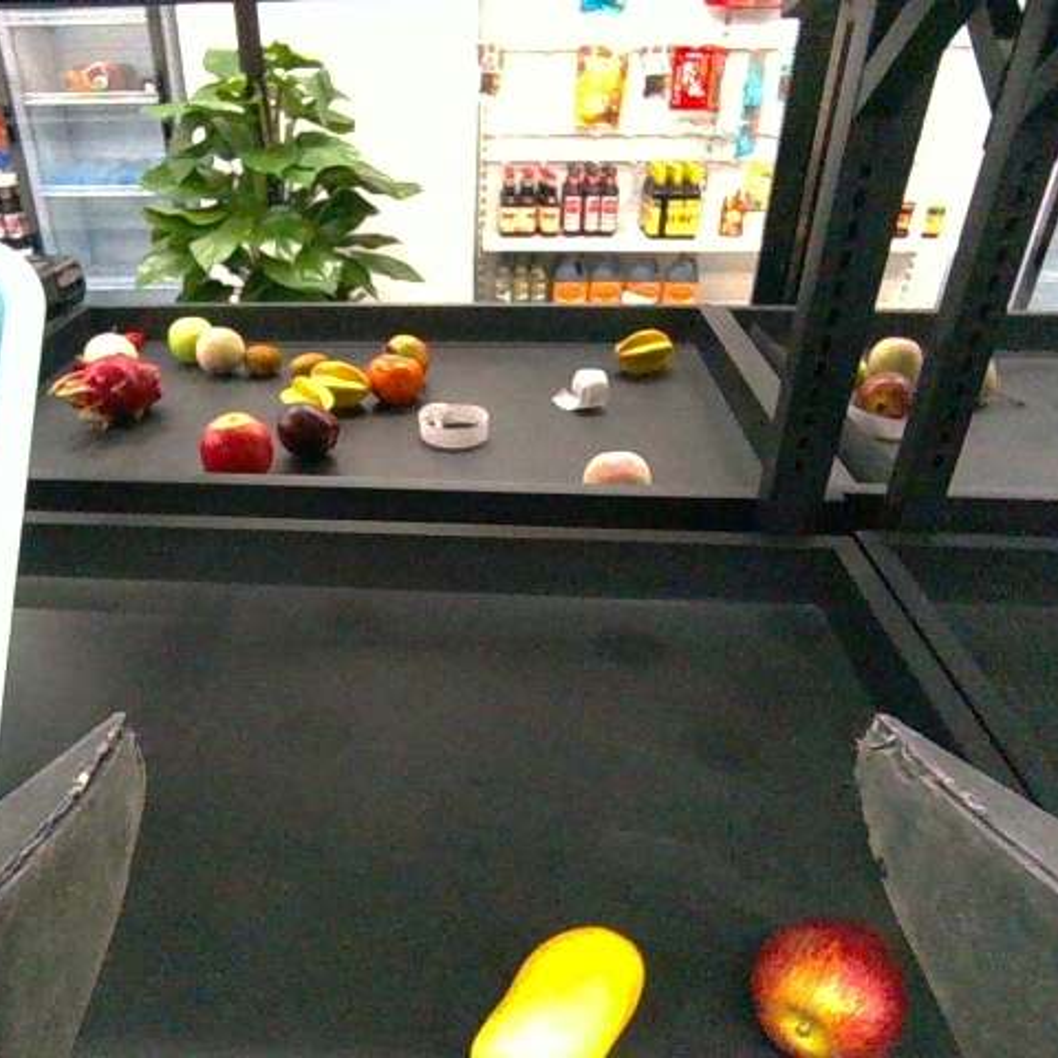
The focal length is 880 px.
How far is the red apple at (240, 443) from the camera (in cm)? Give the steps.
Actual size ~ 8.9 cm
Edges: (201, 443), (272, 443)
Apparent size = 272 - 201 = 71 px
Depth = focal length * actual size / apparent size = 880 * 8.9 / 71 = 110.3 cm
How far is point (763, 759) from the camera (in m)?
0.71
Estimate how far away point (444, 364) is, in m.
1.50
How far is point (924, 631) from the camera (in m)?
0.75
